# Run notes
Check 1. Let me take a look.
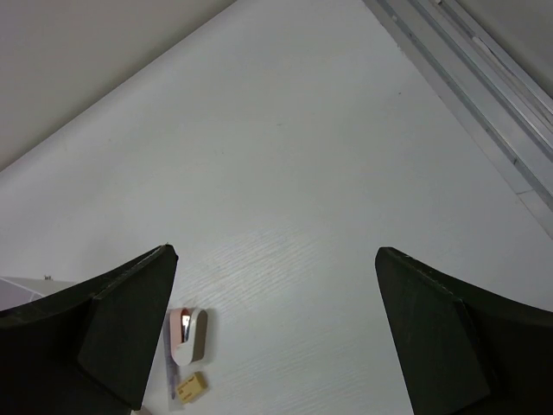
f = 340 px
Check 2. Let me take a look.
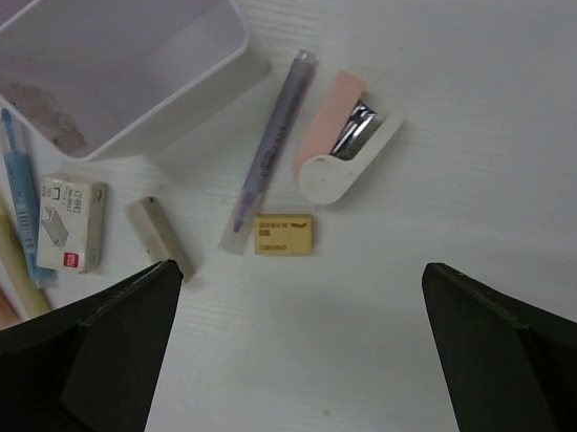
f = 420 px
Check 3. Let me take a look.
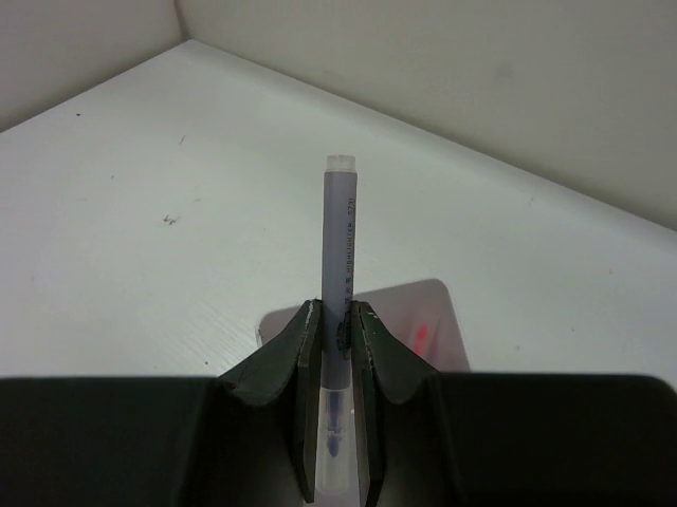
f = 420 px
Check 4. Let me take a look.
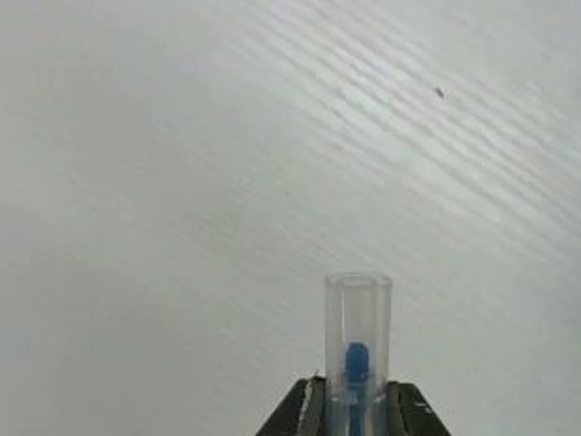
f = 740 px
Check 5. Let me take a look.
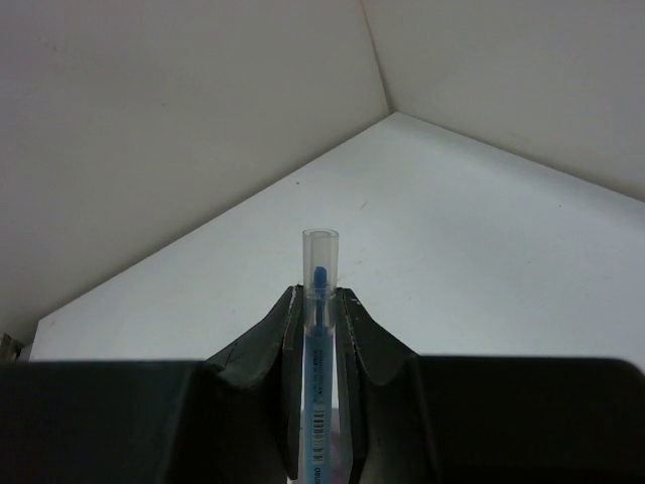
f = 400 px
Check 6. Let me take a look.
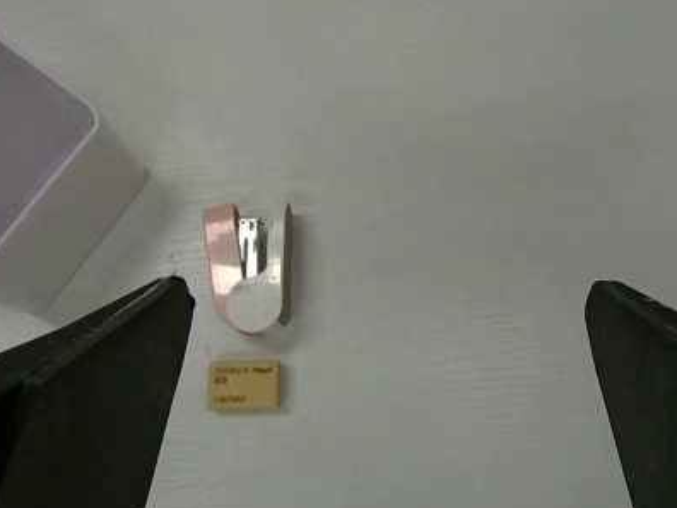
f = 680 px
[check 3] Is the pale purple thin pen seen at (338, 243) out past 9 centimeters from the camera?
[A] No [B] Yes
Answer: [B]
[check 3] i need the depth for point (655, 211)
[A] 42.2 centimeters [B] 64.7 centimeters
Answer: [A]
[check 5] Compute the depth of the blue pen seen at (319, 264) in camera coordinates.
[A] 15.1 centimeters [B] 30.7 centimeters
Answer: [A]
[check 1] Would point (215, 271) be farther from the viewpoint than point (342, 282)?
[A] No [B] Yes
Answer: [B]
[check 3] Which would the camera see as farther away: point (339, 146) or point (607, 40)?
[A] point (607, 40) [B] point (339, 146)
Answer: [B]
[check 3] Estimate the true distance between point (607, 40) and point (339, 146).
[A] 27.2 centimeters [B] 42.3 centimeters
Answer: [A]
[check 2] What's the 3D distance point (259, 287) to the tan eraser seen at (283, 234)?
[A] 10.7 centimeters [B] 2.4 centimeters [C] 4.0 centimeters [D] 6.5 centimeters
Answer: [C]
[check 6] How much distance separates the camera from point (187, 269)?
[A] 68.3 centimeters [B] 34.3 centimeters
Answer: [B]
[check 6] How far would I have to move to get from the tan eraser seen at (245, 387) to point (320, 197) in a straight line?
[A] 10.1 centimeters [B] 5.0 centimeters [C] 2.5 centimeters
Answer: [A]
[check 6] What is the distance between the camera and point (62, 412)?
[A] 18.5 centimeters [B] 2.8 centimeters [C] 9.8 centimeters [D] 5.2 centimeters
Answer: [C]
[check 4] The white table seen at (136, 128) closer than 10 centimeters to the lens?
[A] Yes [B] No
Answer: [B]
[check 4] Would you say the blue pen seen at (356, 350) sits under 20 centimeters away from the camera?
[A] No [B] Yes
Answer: [B]
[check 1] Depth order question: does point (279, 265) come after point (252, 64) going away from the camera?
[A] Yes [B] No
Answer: [B]
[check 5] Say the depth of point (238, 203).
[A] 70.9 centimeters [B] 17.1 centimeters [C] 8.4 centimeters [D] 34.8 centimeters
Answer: [A]
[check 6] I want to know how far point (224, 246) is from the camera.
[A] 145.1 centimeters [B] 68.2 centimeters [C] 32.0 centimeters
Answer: [C]
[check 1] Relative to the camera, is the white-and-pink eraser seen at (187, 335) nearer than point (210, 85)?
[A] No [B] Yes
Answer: [B]
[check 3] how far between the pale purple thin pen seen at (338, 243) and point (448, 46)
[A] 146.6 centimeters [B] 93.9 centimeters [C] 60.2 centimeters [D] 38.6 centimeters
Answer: [D]
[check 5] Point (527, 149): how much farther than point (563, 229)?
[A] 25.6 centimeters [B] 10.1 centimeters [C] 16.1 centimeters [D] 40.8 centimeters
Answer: [B]
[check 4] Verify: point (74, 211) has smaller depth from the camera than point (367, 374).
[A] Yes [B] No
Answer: [B]
